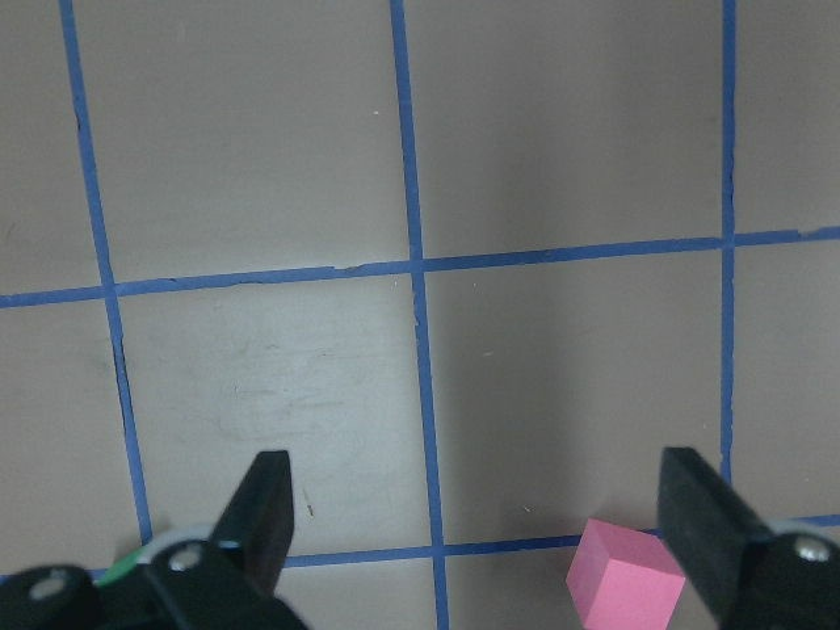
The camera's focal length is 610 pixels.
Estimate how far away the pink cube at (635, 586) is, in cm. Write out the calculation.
Physical span ≈ 8.3 cm
Edges: (571, 568), (678, 599)
Span in the image = √((678 - 571)² + (599 - 568)²) = 111 px
Depth = focal length × physical span / span in the image = 610 × 8.3 / 111 = 45.6 cm
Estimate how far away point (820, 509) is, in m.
0.506
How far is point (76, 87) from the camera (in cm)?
44.9
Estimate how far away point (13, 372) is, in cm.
48.3
